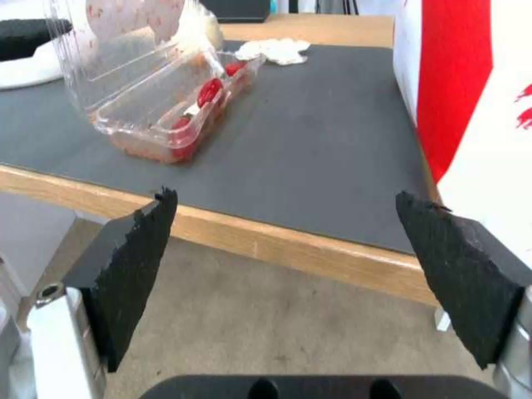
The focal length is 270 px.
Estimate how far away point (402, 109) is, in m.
0.326
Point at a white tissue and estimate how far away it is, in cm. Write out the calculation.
Position in the image: (281, 51)
Endpoints: (236, 51), (302, 51)
Apparent size = 302 - 236 = 66 px
Actual size ≈ 11.2 cm
Distance = focal length × actual size / apparent size = 270 × 11.2 / 66 = 45.8 cm
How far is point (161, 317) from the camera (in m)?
1.036
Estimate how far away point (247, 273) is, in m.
1.172
